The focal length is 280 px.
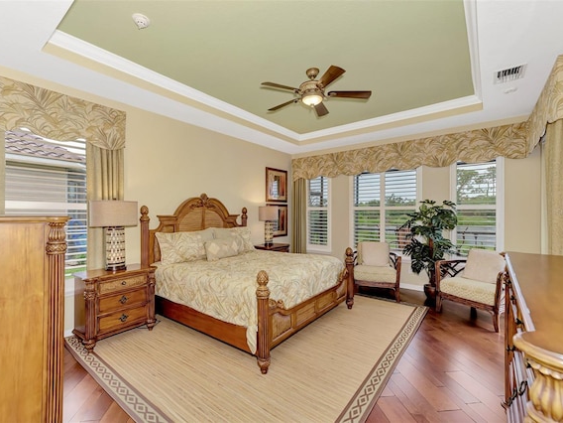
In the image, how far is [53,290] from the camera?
4.41ft

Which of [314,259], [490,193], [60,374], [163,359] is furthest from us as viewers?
[490,193]

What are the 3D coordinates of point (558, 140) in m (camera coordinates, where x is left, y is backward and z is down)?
(-2.54, -2.62, -0.65)

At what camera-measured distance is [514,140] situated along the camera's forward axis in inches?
168

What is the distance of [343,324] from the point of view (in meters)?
3.57

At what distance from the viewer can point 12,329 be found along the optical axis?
1.23 meters

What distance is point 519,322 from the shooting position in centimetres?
122

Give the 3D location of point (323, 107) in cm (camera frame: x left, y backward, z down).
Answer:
(-47, -314, -116)

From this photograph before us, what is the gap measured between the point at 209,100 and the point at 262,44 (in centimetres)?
156

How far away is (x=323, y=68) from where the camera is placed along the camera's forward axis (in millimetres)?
3169

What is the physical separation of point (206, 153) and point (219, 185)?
0.60 meters

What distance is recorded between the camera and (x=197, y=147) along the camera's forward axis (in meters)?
4.63

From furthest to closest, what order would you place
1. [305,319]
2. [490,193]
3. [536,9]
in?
[490,193], [305,319], [536,9]

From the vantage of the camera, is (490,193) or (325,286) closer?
(325,286)

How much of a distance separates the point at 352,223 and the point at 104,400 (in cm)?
497

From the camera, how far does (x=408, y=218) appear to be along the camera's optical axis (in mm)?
5293

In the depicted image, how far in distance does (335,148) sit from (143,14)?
177 inches

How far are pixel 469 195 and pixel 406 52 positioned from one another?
9.79 ft

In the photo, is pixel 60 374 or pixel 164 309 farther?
pixel 164 309

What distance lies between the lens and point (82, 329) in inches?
118

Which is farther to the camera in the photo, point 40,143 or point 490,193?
point 490,193

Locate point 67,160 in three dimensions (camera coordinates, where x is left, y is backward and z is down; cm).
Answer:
(254, -325, -61)

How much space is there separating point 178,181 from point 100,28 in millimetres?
2207
